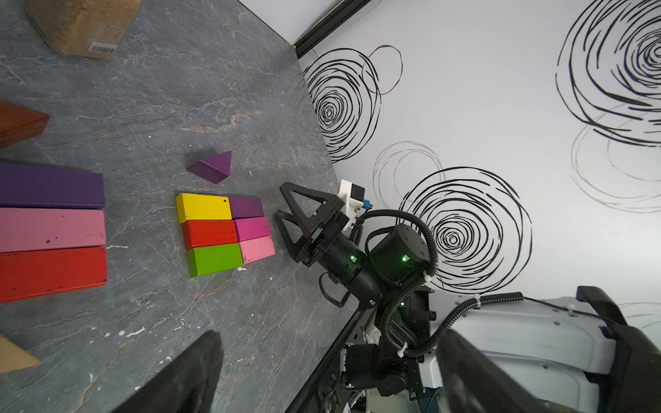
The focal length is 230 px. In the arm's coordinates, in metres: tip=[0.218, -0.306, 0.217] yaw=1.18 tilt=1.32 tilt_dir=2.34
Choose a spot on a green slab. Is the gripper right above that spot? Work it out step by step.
Green slab: at (214, 258)
Going straight down, the gripper lands at: (114, 362)
Error right in the picture ≈ 0.050 m
Error up in the picture ≈ 0.099 m
Picture right, in the arm's axes = (cos(yaw), sin(yaw)) = (cos(1.18), sin(1.18)) = (0.381, 0.925)
Picture up, in the arm's axes = (-sin(yaw), cos(yaw)) = (-0.925, 0.381)
Move = error right * picture right + error up * picture up = 0.050 * (0.381, 0.925) + 0.099 * (-0.925, 0.381) = (-0.073, 0.084) m
Target = tip + move = (0.218, -0.306) + (-0.073, 0.084) = (0.145, -0.222) m
Length of the move = sqrt((-0.073)^2 + 0.084^2) = 0.111 m
Lined up (within 0.02 m)? 0.111 >= 0.02, so no
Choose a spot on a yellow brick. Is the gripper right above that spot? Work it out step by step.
Yellow brick: at (196, 207)
Going straight down, the gripper lands at: (114, 362)
Error right in the picture ≈ 0.011 m
Error up in the picture ≈ 0.146 m
Picture right, in the arm's axes = (cos(yaw), sin(yaw)) = (cos(1.18), sin(1.18)) = (0.381, 0.925)
Picture up, in the arm's axes = (-sin(yaw), cos(yaw)) = (-0.925, 0.381)
Move = error right * picture right + error up * picture up = 0.011 * (0.381, 0.925) + 0.146 * (-0.925, 0.381) = (-0.131, 0.066) m
Target = tip + move = (0.218, -0.306) + (-0.131, 0.066) = (0.087, -0.240) m
Length of the move = sqrt((-0.131)^2 + 0.066^2) = 0.147 m
Lined up (within 0.02 m)? 0.147 >= 0.02, so no
